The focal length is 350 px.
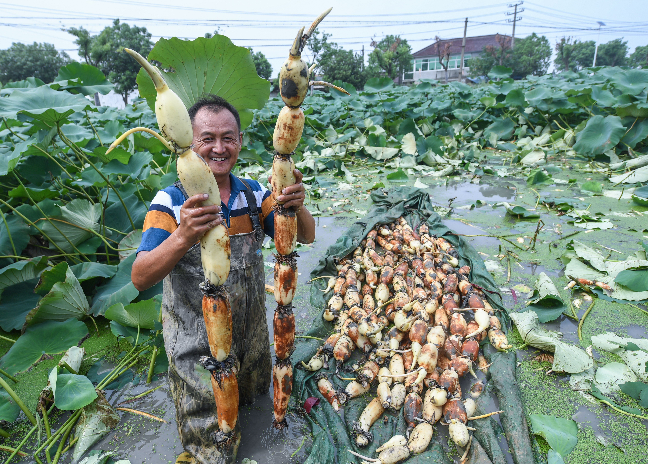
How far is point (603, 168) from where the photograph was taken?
5836mm

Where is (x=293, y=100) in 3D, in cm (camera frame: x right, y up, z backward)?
(-12, 52, -138)

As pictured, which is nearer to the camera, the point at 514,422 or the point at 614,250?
the point at 514,422

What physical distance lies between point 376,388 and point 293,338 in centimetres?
69

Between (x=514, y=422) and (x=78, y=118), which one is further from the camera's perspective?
(x=78, y=118)

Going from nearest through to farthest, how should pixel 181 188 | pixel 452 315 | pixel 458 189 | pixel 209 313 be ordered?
pixel 209 313
pixel 181 188
pixel 452 315
pixel 458 189

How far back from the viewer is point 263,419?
5.98 ft

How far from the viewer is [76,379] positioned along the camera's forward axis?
1752 mm

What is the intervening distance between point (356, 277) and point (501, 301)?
110 centimetres

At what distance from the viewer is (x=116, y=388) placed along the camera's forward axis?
2014 mm

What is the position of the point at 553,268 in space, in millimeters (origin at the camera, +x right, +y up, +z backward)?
(1987, -314, -3021)

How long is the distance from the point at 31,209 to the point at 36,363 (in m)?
1.23

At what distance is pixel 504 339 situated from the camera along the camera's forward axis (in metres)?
2.11

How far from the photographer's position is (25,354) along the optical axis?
6.88 ft

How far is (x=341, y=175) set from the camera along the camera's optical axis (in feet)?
21.1

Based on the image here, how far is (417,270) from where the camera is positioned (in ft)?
9.43

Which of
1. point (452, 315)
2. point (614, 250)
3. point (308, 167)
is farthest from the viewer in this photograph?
point (308, 167)

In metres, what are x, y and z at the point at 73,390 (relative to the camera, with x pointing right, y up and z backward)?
(-1.23, -0.77, -1.71)

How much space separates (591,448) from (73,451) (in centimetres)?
237

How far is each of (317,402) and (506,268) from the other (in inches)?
84.3

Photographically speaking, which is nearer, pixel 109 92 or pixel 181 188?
pixel 181 188

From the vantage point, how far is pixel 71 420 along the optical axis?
174 cm

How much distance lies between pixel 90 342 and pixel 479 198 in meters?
4.73
